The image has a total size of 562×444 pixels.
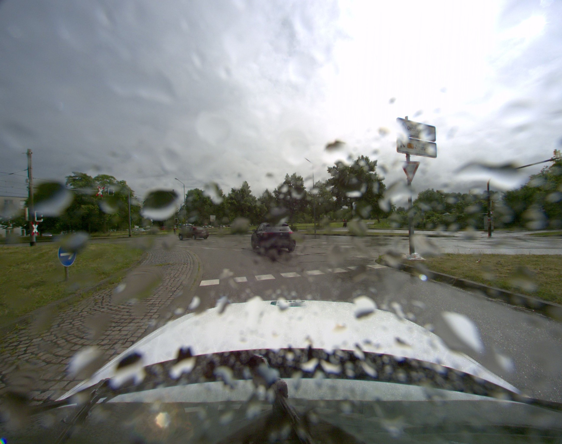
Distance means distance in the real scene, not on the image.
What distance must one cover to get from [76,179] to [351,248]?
189 feet

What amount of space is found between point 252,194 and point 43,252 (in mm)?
29129

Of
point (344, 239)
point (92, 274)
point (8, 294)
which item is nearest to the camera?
point (8, 294)

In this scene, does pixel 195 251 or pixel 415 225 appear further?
pixel 415 225

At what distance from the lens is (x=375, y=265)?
7.08 metres

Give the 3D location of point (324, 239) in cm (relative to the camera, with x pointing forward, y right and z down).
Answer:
(1843, 343, 166)

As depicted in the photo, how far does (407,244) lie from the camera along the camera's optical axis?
42.5 feet

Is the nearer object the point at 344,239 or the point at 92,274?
the point at 92,274

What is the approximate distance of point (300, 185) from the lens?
33.7 m

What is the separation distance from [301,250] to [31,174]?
2564 centimetres

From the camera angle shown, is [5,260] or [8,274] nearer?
[8,274]

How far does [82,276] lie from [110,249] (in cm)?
947

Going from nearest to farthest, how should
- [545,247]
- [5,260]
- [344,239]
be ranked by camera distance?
[5,260] < [545,247] < [344,239]

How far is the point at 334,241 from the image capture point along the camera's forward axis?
16.3 meters

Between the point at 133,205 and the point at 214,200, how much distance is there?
25.9m

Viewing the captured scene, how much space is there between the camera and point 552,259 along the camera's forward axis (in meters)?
6.13

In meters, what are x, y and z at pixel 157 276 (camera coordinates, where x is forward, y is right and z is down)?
(5.98, -3.64, 1.55)

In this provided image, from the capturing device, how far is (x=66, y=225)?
163 feet

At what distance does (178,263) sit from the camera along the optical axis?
24.7 feet

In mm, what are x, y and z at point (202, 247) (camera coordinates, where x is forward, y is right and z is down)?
(14174, -5584, 1773)

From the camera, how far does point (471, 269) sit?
5.34m

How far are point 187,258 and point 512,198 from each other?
33663 mm

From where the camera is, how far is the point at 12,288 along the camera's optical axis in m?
4.56
